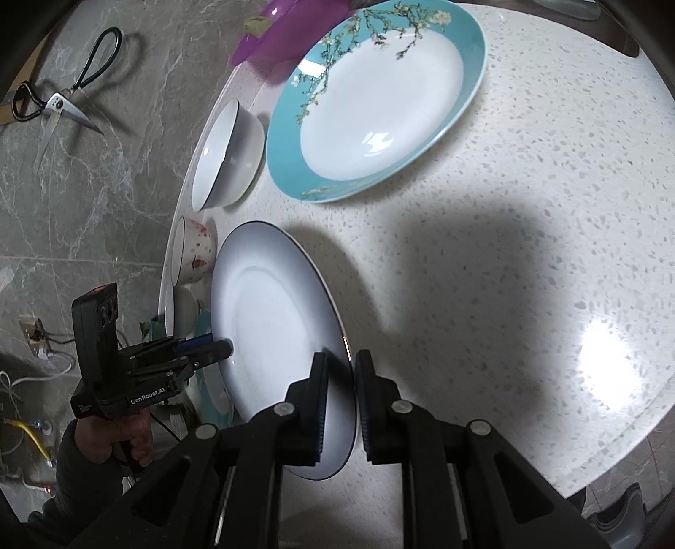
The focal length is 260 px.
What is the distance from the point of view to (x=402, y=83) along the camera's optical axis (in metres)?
0.141

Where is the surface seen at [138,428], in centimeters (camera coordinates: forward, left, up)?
(16.4, 18.9, -12.9)

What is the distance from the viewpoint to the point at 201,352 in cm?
20.9

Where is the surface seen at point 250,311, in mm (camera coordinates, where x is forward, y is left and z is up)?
(206, 73, -16)

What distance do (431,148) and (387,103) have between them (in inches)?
2.37

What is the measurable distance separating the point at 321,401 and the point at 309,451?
0.027 m

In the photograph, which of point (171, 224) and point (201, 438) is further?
point (171, 224)

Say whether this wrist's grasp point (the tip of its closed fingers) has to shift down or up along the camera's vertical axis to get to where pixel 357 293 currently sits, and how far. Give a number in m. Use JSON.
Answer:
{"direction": "up", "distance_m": 0.036}

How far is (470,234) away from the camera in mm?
116

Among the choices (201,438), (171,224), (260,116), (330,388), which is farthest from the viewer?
(171,224)

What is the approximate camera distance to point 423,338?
5.28 inches

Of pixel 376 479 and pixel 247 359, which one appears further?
pixel 247 359

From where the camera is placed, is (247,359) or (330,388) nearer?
(330,388)

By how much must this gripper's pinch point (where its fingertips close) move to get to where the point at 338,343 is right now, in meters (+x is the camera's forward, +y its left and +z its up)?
(0.001, 0.001, 0.010)

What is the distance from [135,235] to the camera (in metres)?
0.390

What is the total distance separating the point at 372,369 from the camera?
105 millimetres

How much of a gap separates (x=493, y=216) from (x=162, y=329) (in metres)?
0.626

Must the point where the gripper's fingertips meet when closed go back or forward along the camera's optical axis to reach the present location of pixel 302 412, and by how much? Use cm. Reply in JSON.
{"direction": "back", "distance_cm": 4.5}

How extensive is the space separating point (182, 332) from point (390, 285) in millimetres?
376

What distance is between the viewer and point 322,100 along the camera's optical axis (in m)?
0.198

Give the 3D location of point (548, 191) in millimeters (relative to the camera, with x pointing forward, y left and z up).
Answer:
(85, -100, 48)

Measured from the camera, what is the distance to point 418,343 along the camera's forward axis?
13.6cm

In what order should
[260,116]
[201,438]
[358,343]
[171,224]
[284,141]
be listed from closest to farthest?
[201,438] → [358,343] → [284,141] → [260,116] → [171,224]

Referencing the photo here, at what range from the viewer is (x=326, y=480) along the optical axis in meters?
0.183

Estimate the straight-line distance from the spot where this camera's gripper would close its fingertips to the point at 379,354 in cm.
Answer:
3.5

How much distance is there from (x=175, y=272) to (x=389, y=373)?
39.3 centimetres
